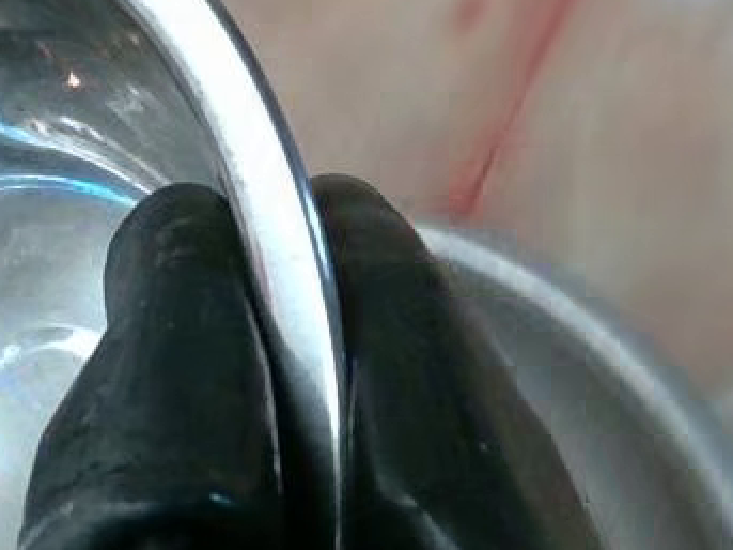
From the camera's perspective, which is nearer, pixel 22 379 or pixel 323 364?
pixel 323 364

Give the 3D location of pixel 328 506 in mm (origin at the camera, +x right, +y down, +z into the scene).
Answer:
(-3, 16, 60)

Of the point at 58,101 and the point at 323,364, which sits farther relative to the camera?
the point at 58,101

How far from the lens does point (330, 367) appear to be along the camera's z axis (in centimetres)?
6.2

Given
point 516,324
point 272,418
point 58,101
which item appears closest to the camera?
point 272,418

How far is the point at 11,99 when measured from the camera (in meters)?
0.120

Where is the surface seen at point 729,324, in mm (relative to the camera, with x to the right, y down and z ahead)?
(64, 9, 164)

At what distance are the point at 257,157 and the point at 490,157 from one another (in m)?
0.149

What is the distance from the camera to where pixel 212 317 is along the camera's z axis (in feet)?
0.197

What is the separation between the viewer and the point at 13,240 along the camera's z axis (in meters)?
0.130

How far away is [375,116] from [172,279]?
18.0 cm

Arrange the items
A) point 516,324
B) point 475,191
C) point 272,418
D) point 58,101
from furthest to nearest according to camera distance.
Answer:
point 475,191 > point 516,324 > point 58,101 > point 272,418

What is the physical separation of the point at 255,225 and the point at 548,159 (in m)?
0.146

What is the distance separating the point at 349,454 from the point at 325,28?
0.228 m

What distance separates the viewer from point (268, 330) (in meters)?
0.065

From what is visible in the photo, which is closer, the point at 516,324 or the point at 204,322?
the point at 204,322

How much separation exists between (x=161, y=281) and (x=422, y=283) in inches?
0.78

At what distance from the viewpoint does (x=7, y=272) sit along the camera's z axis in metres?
0.131

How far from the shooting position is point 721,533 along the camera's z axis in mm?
139

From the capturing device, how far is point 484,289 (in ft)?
0.585

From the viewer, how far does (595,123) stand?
7.96 inches

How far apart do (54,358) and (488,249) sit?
0.313ft

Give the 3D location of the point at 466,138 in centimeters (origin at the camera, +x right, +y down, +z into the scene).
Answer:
(2.4, -3.3, 21.8)
